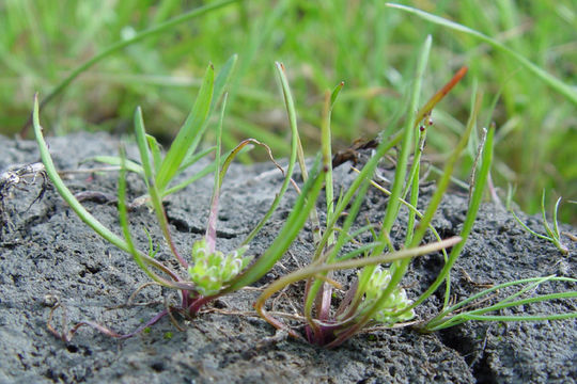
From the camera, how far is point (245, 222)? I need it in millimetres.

~166 millimetres

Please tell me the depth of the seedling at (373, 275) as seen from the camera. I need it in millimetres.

~127 millimetres

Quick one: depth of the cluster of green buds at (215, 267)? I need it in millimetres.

~123 millimetres

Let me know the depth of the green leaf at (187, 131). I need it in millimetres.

~144 millimetres

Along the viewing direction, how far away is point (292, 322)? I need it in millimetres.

~137 millimetres

